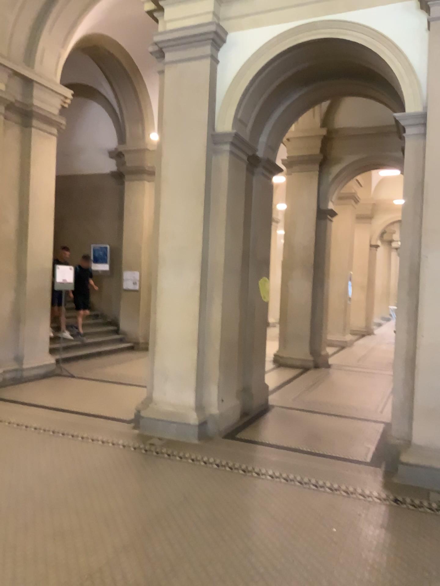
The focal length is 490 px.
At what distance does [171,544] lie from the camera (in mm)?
3004

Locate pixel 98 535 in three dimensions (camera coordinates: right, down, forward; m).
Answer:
(-0.75, 1.55, 3.06)

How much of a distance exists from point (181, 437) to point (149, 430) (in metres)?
0.34

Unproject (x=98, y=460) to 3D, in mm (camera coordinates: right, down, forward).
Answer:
(-1046, 1508, 4266)

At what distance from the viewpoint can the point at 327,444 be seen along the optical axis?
4.89m

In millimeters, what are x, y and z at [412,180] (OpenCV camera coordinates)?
(1744, -955, 4434)

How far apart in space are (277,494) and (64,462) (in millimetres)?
1812

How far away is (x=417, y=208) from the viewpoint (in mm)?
4402

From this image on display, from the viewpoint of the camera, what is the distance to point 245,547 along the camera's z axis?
302 centimetres

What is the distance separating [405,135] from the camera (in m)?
4.46

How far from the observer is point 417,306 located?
437 centimetres

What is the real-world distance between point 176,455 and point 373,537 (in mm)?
1896

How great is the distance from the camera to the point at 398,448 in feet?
14.2

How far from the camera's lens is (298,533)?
10.5 feet

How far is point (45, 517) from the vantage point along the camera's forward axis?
3260 millimetres
